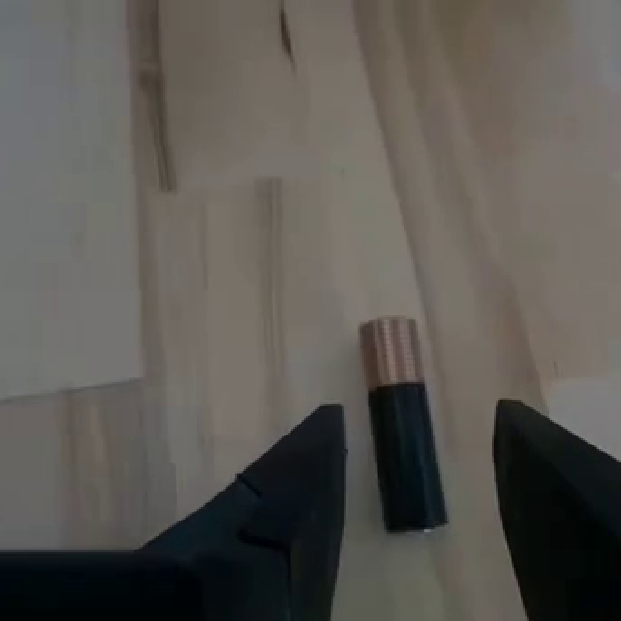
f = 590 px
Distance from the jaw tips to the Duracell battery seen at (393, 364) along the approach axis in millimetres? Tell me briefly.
33 millimetres ahead.
